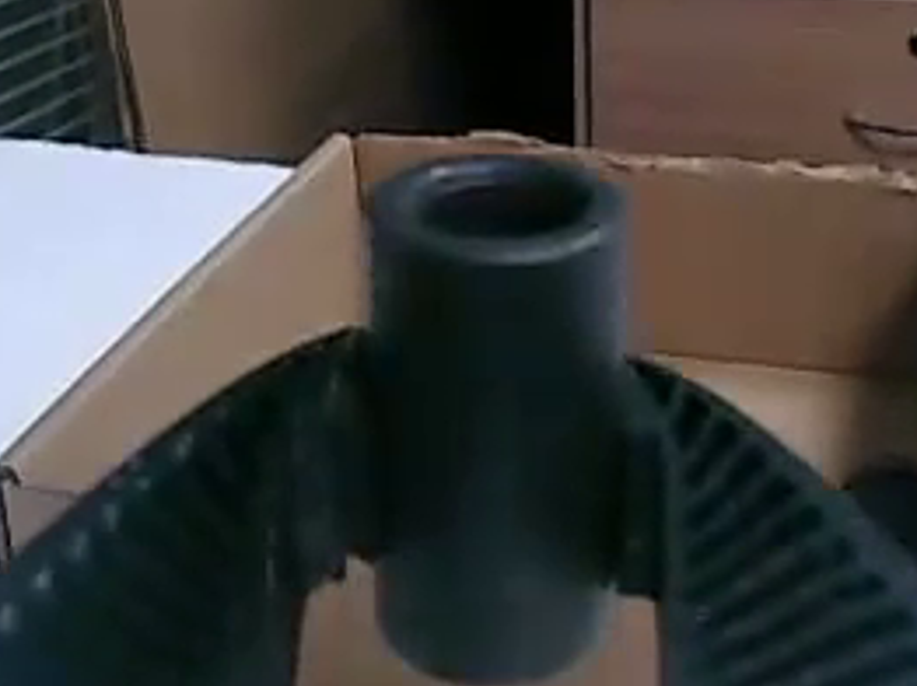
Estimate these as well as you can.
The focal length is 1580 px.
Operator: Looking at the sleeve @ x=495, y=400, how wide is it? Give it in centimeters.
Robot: around 1.9 cm
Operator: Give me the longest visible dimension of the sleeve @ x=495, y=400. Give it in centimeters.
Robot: around 4.1 cm
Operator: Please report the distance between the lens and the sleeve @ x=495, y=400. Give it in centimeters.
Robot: around 11.3 cm
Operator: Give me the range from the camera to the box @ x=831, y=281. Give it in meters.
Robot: around 0.331 m
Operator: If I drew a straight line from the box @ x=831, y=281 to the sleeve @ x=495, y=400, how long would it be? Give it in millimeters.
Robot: around 229 mm
